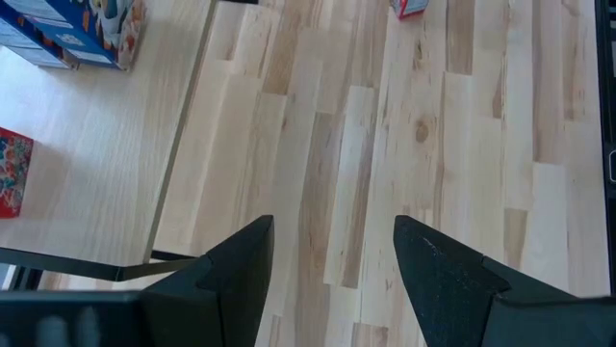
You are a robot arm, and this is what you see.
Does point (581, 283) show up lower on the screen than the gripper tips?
Yes.
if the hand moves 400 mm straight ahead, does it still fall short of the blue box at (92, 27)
No.
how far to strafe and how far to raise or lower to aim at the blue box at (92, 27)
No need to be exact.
Left: 186 mm, up: 83 mm.
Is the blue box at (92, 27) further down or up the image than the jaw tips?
Up.
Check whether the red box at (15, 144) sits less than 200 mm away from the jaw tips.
No.
